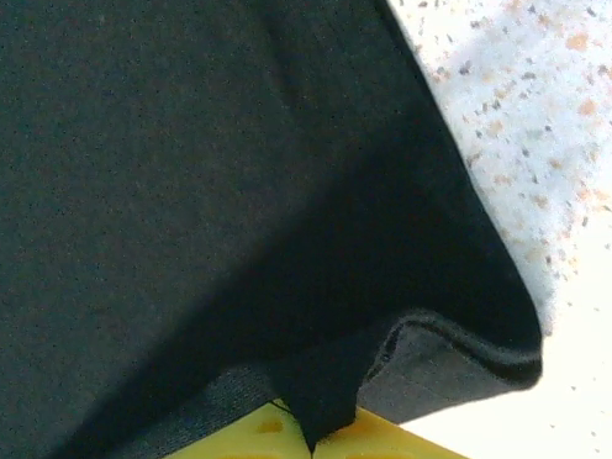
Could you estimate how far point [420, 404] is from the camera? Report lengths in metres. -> 0.155 m
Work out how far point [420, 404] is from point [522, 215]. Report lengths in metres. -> 0.068 m
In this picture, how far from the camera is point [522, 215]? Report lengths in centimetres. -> 13.7 cm
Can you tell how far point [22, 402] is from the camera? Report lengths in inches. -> 10.9 in
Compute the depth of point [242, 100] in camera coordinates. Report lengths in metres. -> 0.181 m
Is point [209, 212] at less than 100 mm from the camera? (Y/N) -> N
